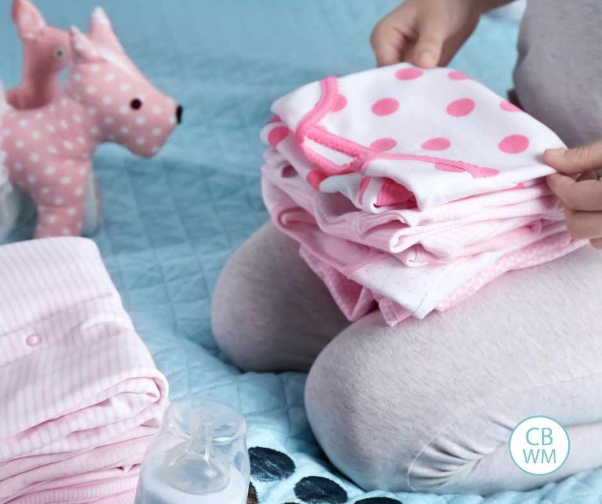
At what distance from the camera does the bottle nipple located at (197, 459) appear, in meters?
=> 0.699m
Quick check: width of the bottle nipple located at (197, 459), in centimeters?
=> 5.0cm
